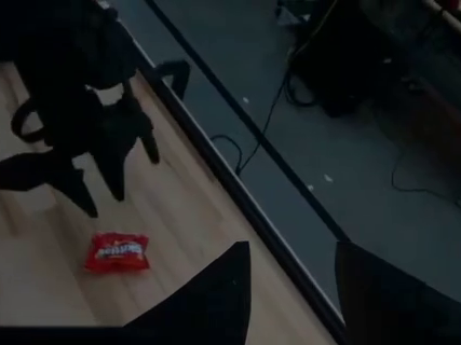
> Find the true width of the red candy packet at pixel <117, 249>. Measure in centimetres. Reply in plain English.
A grasp on the red candy packet at pixel <117, 249> requires a jaw opening of about 6.9 cm.
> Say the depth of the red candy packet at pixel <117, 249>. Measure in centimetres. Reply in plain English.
From the lens, the red candy packet at pixel <117, 249> is about 47.2 cm away.
